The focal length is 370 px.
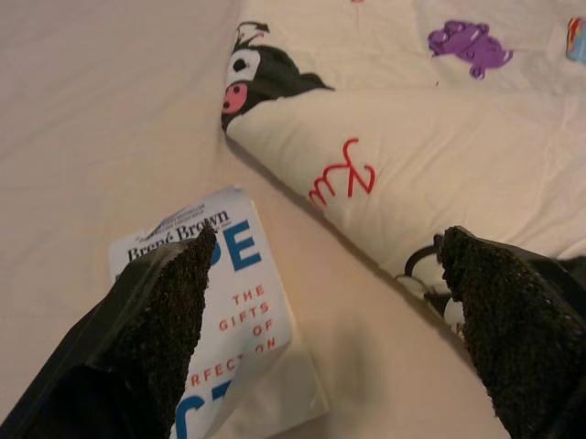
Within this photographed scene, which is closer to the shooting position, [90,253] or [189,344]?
[189,344]

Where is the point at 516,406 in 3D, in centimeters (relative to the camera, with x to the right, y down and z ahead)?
(4.4, 3.8, 7.3)

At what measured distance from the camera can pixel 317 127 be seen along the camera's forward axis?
12.23 inches

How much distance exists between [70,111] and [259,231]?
12.21 inches

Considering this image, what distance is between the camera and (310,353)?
0.966 ft

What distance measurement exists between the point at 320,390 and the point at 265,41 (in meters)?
0.394

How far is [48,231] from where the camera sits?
14.16 inches

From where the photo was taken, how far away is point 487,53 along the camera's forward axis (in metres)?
0.434

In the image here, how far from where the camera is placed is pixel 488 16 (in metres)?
0.479

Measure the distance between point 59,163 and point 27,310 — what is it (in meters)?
0.166

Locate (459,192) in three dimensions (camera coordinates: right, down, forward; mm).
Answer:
(118, -16, 265)

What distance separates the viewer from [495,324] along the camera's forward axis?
8.1 centimetres

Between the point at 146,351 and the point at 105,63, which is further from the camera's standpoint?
the point at 105,63

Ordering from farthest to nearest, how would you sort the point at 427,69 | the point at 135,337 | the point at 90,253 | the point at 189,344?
the point at 427,69 → the point at 90,253 → the point at 189,344 → the point at 135,337

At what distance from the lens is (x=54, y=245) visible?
35.2cm

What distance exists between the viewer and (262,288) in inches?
11.70

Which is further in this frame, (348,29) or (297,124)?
(348,29)

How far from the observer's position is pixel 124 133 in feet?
1.406

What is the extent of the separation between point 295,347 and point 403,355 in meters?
0.085

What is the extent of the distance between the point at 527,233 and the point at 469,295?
0.190m

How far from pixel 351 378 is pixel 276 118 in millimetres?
225

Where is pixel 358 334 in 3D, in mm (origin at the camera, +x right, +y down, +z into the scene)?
(53, 96, 300)

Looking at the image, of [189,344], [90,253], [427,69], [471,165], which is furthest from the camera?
[427,69]
